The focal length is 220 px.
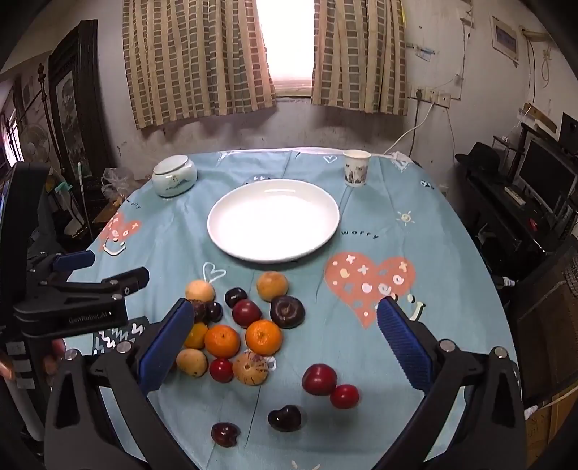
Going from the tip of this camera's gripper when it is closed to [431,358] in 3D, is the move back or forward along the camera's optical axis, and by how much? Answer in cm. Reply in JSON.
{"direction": "back", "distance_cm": 7.1}

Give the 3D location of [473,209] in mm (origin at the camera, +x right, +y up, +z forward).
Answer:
(1366, 196, 1184)

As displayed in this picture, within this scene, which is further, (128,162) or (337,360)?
(128,162)

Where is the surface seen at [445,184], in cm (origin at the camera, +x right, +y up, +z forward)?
(101.8, 32.8, 112.4)

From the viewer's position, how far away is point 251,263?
0.371m

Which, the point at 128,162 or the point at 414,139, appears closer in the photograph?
the point at 414,139

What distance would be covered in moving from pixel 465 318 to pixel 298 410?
0.281 meters

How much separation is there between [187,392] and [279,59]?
126.9 cm

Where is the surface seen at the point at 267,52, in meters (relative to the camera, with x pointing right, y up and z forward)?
(-0.092, 0.883, 0.797)

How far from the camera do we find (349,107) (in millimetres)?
843

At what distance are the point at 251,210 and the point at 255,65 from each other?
81.6cm

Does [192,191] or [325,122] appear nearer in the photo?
[192,191]

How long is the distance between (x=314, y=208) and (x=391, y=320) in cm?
38.2

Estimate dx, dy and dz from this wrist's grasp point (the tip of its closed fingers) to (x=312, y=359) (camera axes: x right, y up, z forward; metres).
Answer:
(0.032, -0.119, 0.120)

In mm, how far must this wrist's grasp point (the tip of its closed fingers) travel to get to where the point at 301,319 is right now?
168

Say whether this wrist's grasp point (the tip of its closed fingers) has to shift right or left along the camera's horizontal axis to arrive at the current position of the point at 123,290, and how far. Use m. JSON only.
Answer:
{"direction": "left", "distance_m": 0.117}

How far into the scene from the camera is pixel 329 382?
7.89 inches

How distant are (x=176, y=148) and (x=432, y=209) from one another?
4.559 ft

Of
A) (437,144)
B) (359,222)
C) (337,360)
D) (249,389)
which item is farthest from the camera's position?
(437,144)

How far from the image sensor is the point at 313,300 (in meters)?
0.313

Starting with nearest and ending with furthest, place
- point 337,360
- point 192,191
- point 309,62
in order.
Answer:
point 337,360 → point 192,191 → point 309,62

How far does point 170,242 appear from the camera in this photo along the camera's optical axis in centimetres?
41.7

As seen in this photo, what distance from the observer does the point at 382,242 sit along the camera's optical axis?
38.3 cm

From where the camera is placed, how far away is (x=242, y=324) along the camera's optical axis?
267 millimetres

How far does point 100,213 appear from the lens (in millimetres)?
1077

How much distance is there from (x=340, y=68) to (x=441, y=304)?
3.171 ft

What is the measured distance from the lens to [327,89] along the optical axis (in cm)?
84.4
